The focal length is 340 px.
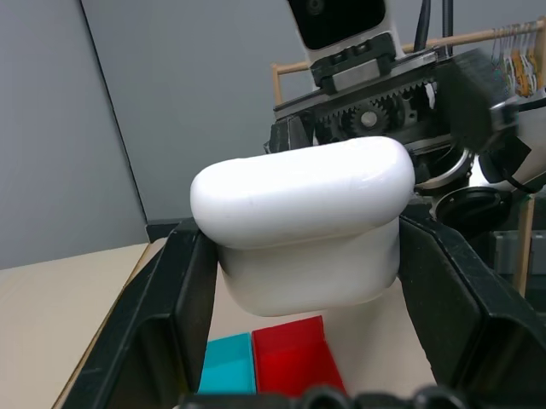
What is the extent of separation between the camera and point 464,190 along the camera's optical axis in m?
0.281

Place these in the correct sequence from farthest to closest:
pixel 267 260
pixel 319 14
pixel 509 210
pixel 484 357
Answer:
pixel 509 210 → pixel 319 14 → pixel 267 260 → pixel 484 357

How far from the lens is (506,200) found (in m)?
0.292

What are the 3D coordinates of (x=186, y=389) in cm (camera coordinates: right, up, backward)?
(-1.8, -3.8, -6.8)

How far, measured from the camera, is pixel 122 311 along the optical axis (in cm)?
6.2

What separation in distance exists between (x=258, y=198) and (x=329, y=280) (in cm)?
3.2

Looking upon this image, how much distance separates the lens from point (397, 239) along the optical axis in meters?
0.086

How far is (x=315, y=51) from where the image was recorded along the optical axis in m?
0.152

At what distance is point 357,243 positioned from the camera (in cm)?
8.4

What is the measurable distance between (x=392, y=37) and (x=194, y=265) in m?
0.131

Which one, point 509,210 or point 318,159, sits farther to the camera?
point 509,210

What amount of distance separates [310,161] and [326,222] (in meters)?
0.014

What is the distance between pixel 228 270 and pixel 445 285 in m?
0.053

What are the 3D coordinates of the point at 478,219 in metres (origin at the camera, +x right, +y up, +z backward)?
(0.183, -0.012, -0.294)

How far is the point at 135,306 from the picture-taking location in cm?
6.2

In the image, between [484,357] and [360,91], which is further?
[360,91]

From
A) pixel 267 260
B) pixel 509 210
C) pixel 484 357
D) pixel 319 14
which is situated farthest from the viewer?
pixel 509 210

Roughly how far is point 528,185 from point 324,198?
0.991 ft

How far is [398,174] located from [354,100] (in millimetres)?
86

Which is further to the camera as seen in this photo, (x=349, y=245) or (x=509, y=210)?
(x=509, y=210)

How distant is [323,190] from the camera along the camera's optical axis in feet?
0.237

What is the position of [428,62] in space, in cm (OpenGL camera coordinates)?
(6.3, 5.8, -13.3)

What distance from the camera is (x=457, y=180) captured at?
271 millimetres
